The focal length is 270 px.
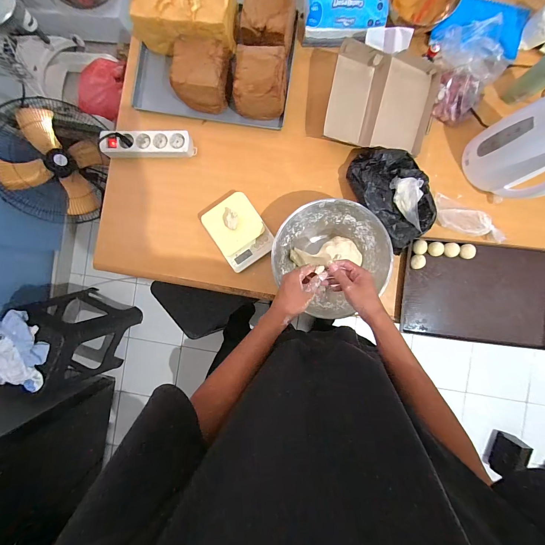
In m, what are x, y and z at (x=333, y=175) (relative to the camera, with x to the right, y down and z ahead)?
(0.159, -0.251, 0.699)

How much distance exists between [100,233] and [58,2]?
1190mm

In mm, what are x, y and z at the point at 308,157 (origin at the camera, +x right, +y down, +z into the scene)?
(92, -295, 693)

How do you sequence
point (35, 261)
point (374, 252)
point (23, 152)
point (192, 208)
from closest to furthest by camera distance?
point (374, 252) < point (192, 208) < point (23, 152) < point (35, 261)

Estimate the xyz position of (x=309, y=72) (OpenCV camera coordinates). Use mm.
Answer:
(94, -516, 696)

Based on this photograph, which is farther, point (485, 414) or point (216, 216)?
point (485, 414)

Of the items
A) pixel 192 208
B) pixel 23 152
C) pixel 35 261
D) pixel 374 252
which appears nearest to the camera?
pixel 374 252

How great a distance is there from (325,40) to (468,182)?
0.49 meters

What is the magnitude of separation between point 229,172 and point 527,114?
631mm

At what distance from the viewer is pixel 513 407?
1352mm

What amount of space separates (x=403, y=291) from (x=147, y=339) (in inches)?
53.06

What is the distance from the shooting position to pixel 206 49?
0.61 meters

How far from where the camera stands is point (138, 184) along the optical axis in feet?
2.37

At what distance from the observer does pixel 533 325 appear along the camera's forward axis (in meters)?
0.66

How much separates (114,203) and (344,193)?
611 millimetres

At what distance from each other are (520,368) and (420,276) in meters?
1.35

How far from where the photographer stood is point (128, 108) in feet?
2.36

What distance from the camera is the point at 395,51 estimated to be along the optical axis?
61.3cm

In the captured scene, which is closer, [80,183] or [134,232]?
[134,232]

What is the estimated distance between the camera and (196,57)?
1.990 ft

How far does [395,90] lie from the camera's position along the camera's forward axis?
0.62m

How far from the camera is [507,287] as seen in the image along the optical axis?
0.67 m

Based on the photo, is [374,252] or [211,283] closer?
[374,252]
